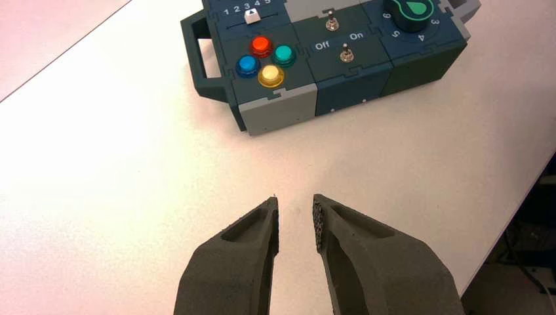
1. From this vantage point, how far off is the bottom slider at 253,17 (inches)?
15.1 in
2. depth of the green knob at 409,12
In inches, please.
13.9 in
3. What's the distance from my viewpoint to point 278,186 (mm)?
401 mm
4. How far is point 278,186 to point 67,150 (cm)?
33.5 cm
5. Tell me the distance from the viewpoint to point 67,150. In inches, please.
17.3 in
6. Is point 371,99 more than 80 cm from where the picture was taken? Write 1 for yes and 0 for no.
0
